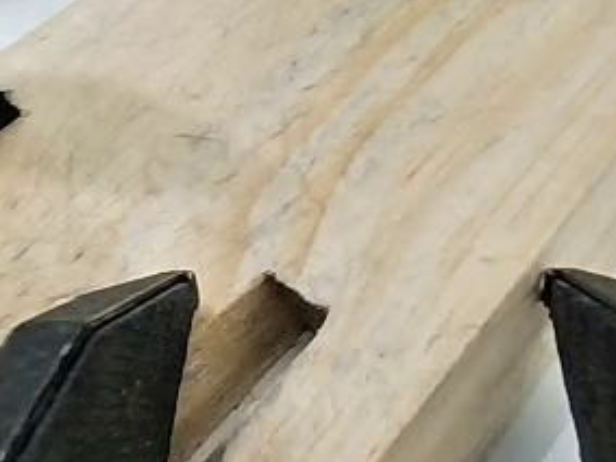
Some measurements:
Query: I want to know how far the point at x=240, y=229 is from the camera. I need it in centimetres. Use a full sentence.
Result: The point at x=240, y=229 has a depth from the camera of 11.7 cm.
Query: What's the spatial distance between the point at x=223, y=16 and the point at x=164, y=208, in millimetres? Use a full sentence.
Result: The 3D distance between the point at x=223, y=16 and the point at x=164, y=208 comes to 62 mm.
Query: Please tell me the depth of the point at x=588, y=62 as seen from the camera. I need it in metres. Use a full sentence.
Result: The camera is separated from the point at x=588, y=62 by 0.119 m.
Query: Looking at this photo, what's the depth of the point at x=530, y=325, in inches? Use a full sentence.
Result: From the lens, the point at x=530, y=325 is about 4.0 in away.
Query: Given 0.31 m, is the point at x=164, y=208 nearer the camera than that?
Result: yes
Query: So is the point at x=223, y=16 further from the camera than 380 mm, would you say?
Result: no
